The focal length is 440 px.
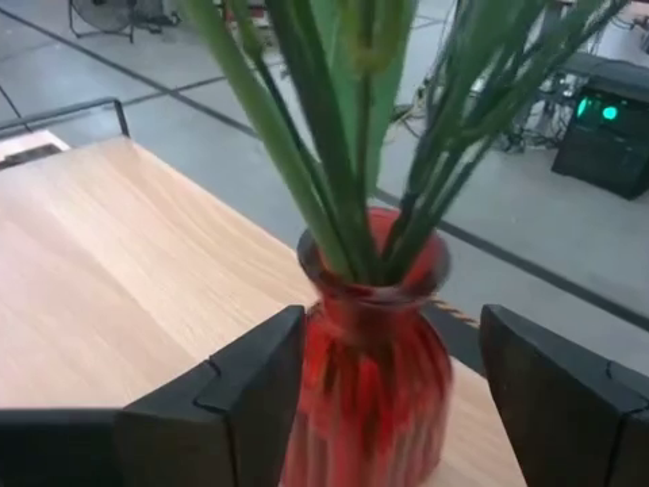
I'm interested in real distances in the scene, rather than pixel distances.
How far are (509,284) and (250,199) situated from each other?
1.217m

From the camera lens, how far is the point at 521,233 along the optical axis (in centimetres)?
197.3

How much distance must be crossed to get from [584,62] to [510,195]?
33.90 inches

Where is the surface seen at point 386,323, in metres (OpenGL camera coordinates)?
(0.016, -0.021, -0.115)

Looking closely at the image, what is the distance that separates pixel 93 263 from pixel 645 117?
2.557 metres

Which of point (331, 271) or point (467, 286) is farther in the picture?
point (467, 286)

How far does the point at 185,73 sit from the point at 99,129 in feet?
3.381

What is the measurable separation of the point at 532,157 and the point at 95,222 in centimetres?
270.9

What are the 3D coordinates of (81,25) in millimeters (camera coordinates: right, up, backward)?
(-2258, 2036, -4215)

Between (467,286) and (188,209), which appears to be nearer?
(188,209)

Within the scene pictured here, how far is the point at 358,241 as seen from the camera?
104 mm

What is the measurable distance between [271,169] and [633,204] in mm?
1907

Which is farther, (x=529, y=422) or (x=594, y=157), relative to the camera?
(x=594, y=157)

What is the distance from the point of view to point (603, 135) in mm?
2210

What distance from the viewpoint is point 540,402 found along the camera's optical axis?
7.6 centimetres

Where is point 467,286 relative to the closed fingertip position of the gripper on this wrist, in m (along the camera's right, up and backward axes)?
(0.548, -0.150, -1.597)

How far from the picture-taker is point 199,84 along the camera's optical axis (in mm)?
3280

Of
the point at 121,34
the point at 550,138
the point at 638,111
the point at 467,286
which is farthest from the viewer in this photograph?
the point at 121,34

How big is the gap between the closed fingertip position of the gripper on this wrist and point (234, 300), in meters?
0.151

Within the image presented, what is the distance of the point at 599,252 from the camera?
6.129 ft

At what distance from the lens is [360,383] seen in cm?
12.1

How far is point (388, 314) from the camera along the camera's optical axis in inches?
4.42

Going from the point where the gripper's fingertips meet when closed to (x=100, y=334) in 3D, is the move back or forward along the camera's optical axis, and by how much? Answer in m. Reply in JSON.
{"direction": "forward", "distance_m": 0.115}

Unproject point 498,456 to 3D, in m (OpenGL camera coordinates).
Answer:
(0.071, -0.087, -0.175)

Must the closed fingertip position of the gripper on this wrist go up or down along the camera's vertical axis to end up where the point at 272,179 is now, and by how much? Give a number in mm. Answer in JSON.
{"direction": "up", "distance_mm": 346}

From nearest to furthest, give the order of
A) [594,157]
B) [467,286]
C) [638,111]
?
[467,286]
[638,111]
[594,157]

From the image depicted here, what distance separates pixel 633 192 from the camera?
221.8 cm
